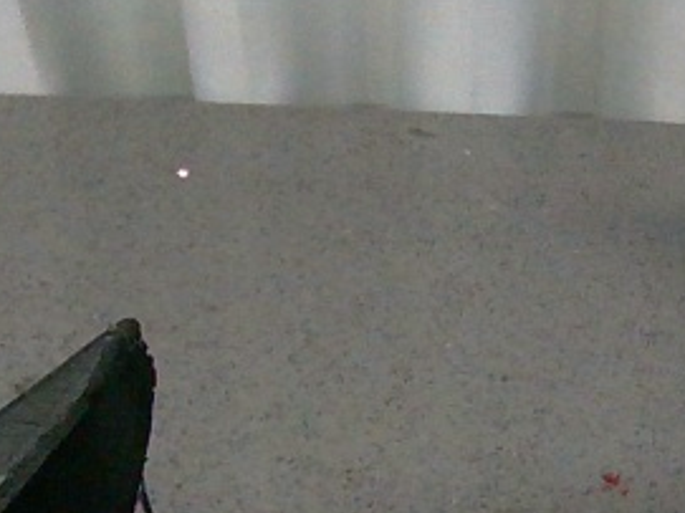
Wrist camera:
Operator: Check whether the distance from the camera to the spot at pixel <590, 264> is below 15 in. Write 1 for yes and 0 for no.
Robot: 0
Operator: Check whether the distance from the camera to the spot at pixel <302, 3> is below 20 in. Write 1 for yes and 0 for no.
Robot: 0
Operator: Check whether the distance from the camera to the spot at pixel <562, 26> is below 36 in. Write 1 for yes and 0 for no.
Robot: 1
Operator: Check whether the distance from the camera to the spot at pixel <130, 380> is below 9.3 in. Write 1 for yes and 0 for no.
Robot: 1
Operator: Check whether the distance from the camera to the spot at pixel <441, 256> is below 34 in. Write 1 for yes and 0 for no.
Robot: 1
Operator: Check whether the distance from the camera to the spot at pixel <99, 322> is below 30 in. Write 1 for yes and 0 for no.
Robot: 1
